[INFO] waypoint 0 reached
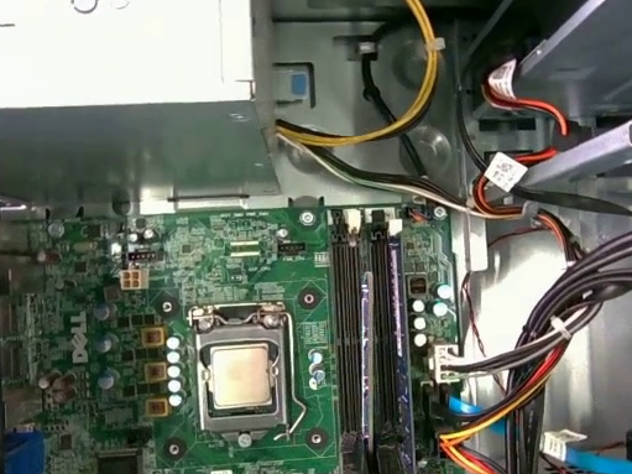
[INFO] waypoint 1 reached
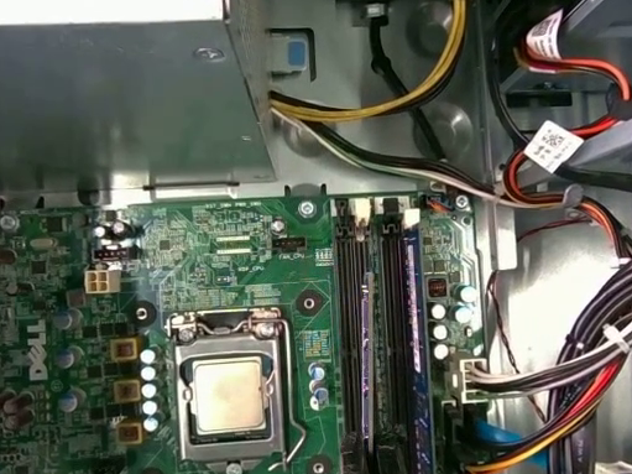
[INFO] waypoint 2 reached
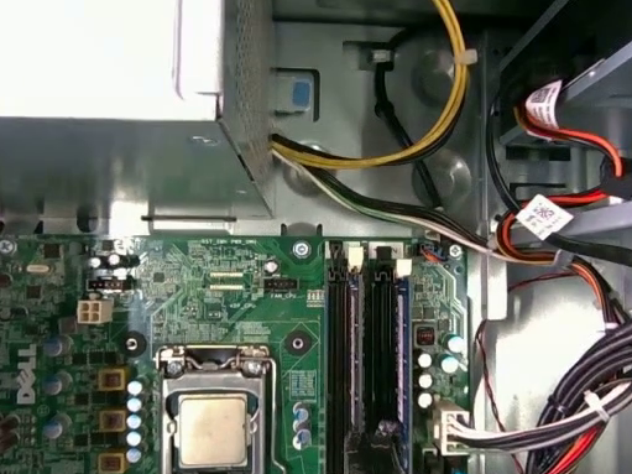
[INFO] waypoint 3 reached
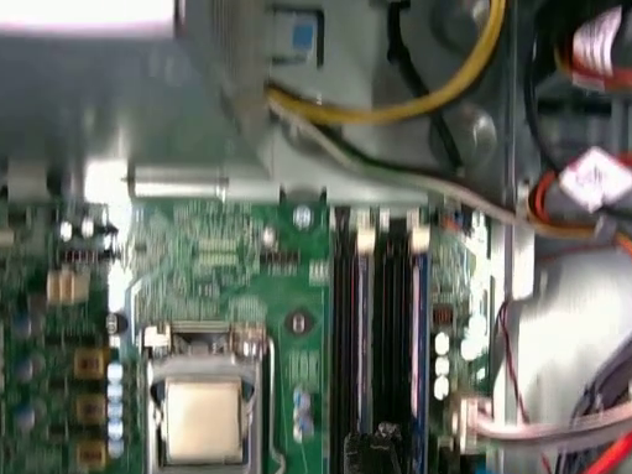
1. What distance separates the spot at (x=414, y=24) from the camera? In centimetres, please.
21.6
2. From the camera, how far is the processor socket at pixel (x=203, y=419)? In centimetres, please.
19.4
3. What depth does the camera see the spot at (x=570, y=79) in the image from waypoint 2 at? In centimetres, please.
17.6
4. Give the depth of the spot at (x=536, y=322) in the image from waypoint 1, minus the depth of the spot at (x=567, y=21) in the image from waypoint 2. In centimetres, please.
6.3
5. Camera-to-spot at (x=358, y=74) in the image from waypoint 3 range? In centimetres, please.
21.5
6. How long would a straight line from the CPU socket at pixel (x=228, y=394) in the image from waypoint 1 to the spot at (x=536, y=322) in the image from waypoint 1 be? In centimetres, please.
15.5
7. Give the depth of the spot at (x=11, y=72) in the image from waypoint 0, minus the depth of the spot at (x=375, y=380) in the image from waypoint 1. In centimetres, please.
-8.9
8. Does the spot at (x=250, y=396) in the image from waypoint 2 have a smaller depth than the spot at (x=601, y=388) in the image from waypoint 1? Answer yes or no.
No.
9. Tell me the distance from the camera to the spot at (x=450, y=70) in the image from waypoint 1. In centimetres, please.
18.3
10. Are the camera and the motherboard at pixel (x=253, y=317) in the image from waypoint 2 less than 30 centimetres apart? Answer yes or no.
Yes.
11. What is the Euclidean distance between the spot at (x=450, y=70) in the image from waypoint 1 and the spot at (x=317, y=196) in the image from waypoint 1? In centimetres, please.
8.1
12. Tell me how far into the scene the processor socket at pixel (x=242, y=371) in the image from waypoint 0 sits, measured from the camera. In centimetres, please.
25.5
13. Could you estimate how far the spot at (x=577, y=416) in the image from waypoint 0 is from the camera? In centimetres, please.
28.0
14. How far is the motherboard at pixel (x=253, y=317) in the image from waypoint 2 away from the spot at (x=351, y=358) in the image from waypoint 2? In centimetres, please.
4.9
